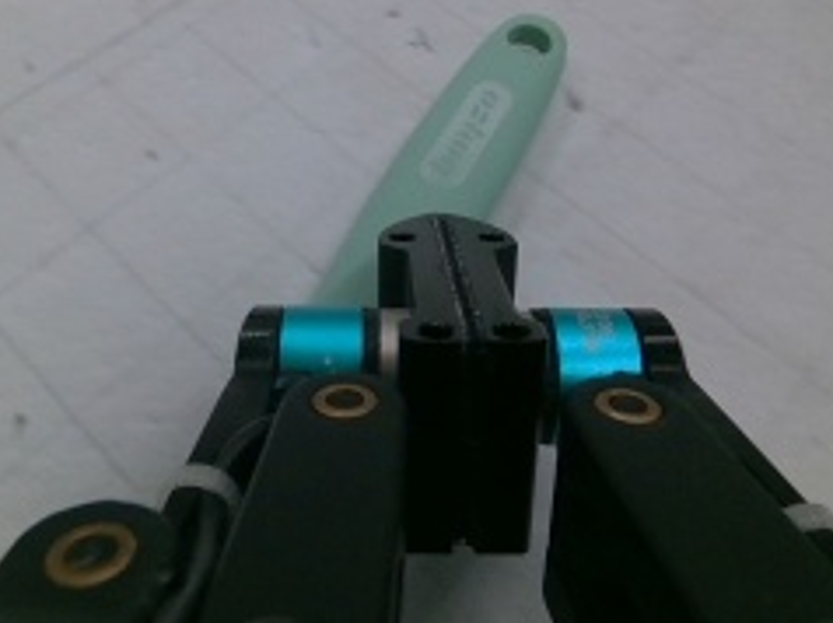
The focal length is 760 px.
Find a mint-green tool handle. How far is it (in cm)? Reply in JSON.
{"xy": [484, 131], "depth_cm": 12.8}
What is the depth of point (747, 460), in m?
0.062
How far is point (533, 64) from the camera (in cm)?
13.6
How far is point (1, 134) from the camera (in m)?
0.129
